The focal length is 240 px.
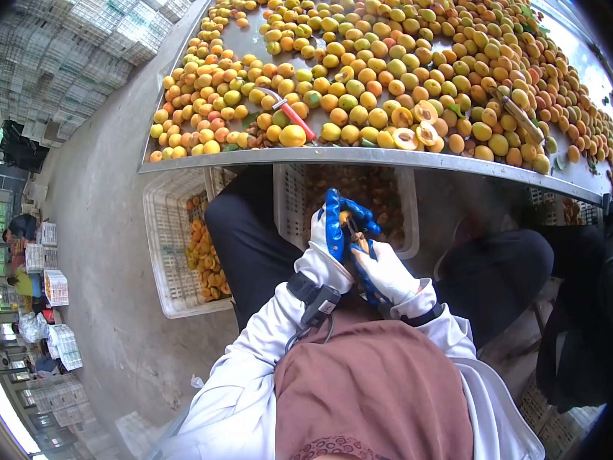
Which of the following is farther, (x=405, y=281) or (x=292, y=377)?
(x=405, y=281)

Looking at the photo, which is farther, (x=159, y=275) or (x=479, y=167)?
(x=159, y=275)

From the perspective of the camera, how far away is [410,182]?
1.666 feet

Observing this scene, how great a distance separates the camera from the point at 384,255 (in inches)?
14.00

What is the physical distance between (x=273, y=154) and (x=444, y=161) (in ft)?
1.008

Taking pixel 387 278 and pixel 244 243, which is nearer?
pixel 387 278

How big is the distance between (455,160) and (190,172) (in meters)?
0.854

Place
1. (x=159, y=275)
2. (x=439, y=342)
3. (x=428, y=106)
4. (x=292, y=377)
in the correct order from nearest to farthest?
(x=292, y=377) → (x=439, y=342) → (x=428, y=106) → (x=159, y=275)

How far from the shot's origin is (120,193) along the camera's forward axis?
4.003 ft

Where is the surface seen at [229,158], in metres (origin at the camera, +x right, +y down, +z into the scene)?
(-0.156, -0.147, 0.448)

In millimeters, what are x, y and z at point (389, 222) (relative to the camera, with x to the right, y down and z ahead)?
(235, -21, 637)

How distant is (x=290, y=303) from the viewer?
364 mm

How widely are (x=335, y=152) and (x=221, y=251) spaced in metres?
0.289

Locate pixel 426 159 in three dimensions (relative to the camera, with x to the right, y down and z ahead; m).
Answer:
(0.199, -0.115, 0.337)

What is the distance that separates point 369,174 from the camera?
0.759 meters

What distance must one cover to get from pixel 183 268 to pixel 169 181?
35.7cm

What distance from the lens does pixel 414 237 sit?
0.509 metres

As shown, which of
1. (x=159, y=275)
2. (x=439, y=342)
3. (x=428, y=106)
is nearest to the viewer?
(x=439, y=342)

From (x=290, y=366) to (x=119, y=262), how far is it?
60.22 inches

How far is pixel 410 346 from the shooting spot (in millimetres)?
265

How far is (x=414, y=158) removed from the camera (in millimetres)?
347

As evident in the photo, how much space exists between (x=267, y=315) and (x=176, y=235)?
0.712 meters

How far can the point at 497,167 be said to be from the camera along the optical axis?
0.981 ft
